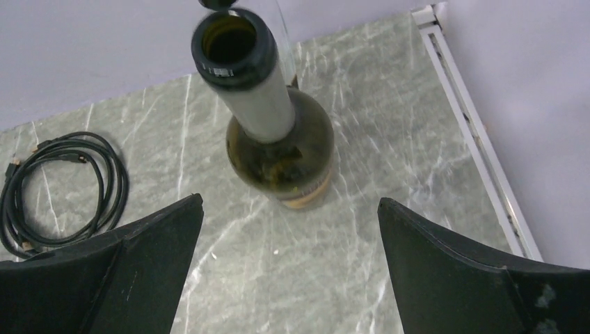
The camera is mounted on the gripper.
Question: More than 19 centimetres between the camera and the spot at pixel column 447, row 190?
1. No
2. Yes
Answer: 2

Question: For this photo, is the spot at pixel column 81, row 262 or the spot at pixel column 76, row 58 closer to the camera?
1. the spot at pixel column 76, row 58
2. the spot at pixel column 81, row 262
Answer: 2

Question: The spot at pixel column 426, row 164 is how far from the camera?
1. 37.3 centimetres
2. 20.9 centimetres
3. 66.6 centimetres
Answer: 1

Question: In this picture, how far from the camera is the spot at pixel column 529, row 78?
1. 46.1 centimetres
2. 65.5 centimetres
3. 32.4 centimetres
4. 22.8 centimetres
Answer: 3

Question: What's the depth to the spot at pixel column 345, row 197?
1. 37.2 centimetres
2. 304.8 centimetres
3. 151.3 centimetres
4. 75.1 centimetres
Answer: 1

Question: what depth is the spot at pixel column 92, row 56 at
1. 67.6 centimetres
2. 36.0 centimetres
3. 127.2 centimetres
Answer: 2

